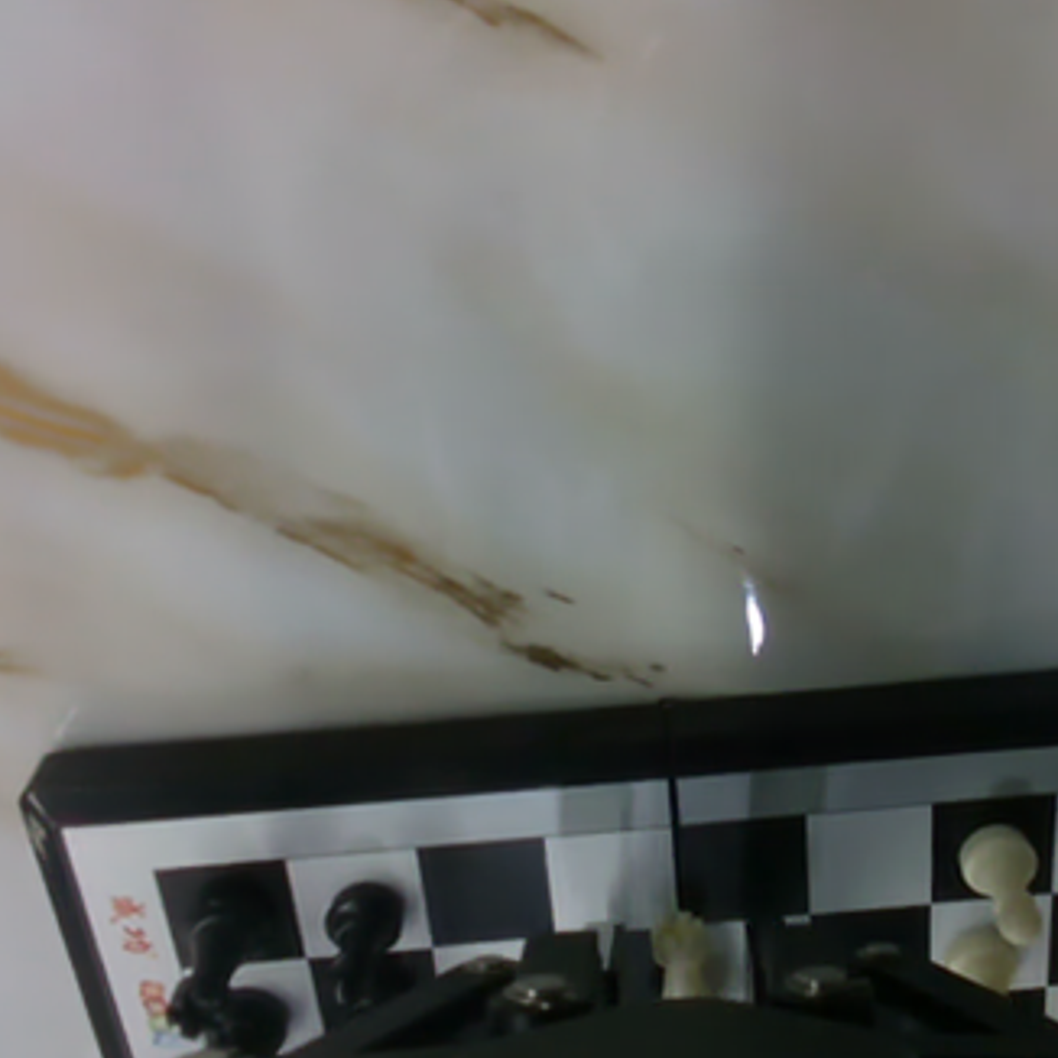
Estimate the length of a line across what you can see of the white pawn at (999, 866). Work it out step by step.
Actual size ≈ 1.9 cm
Edge pixels: (976, 831), (1040, 925)
Size in pixels = sqrt((1040 - 976)^2 + (925 - 831)^2) = 114 px
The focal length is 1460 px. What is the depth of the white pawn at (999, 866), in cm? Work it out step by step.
Depth = focal length * actual size / size in pixels = 1460 * 1.9 / 114 = 24.3 cm
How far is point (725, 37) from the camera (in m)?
0.208
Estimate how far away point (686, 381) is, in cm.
23.1
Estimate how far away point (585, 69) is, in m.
0.209
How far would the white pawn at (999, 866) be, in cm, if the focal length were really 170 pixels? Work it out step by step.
Depth = focal length * actual size / size in pixels = 170 * 1.9 / 114 = 2.8 cm
